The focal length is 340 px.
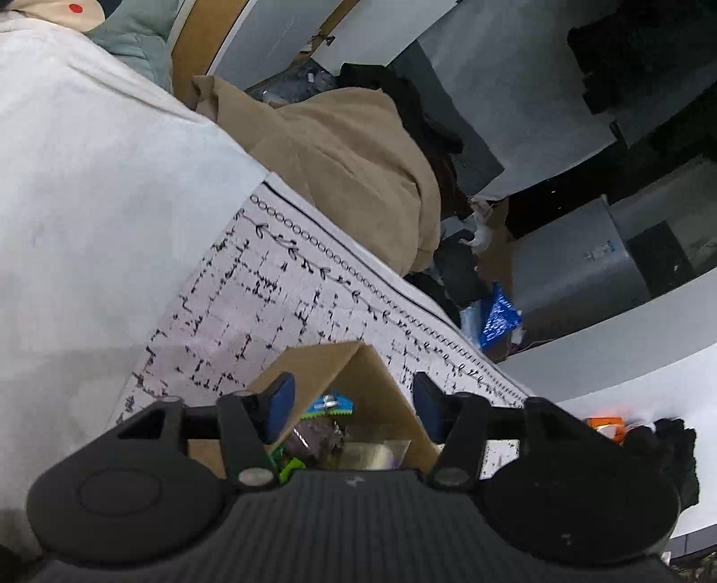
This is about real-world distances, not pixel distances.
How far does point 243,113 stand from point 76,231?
35.3 centimetres

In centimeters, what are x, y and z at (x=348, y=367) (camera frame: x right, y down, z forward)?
(-0.4, 4.8, 23.3)

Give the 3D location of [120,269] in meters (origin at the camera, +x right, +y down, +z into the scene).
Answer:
(-0.186, -0.024, 0.216)

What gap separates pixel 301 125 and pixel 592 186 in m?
1.781

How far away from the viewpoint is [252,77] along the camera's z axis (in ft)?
2.907

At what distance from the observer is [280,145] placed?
0.457m

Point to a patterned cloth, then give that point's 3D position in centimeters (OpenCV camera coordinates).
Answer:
(287, 287), at (-6.4, -1.2, 31.4)

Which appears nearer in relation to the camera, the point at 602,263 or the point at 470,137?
the point at 602,263

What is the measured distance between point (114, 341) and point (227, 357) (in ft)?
0.308

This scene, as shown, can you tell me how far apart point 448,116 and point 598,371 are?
1344 millimetres

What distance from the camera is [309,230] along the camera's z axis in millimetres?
361

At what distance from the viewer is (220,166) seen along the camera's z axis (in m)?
0.314

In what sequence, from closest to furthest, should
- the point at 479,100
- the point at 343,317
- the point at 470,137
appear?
the point at 343,317, the point at 479,100, the point at 470,137

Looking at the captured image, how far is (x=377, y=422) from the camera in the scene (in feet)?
0.815

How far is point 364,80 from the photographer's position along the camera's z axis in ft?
3.910

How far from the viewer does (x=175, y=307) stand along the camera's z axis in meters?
0.239

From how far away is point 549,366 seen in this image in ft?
2.999
